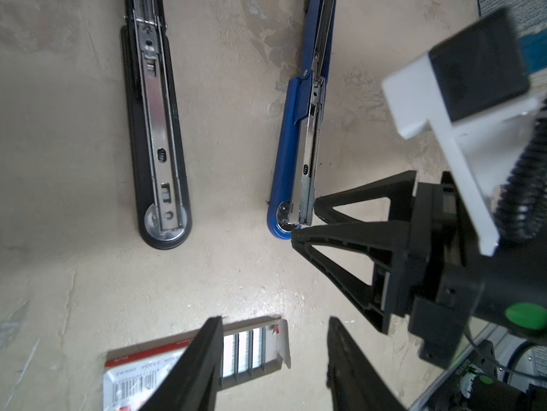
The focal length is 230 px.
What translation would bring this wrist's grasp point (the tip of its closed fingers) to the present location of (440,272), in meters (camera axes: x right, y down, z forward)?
(0.080, -0.019, 0.013)

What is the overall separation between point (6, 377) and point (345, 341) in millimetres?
195

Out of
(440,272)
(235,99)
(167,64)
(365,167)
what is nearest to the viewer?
(440,272)

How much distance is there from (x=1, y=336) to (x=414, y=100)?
25.0cm

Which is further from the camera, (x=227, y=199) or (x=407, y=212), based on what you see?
(x=227, y=199)

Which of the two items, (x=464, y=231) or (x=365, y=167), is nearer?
(x=464, y=231)

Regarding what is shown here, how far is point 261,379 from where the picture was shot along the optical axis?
21.3 cm

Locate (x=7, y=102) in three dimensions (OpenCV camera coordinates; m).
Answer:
(-0.162, -0.058, 0.137)

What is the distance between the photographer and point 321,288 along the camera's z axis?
0.248 metres

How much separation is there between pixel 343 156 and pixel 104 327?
0.860ft

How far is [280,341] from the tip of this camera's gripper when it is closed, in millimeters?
140

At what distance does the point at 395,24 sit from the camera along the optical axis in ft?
1.071

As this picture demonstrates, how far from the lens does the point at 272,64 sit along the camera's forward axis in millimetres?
226

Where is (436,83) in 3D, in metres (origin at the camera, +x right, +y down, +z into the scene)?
(0.067, -0.047, 0.093)

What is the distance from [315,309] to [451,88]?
0.212 meters

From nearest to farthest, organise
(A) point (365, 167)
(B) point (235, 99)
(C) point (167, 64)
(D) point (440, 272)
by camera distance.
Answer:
(D) point (440, 272) < (C) point (167, 64) < (B) point (235, 99) < (A) point (365, 167)

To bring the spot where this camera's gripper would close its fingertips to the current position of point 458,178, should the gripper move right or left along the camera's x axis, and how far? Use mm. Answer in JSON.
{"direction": "right", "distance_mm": 82}

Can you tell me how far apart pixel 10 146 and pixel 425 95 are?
0.228 meters

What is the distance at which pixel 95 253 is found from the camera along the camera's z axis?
157 mm

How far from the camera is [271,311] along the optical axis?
219mm

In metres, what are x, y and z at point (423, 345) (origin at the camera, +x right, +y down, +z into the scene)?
(0.076, 0.066, 0.119)

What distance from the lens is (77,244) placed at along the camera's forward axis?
152 mm

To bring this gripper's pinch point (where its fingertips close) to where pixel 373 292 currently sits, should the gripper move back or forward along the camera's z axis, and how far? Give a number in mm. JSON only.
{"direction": "forward", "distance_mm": 46}

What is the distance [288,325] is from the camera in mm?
228

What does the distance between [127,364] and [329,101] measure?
0.284 meters

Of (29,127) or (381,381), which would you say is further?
(29,127)

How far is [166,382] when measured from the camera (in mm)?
65
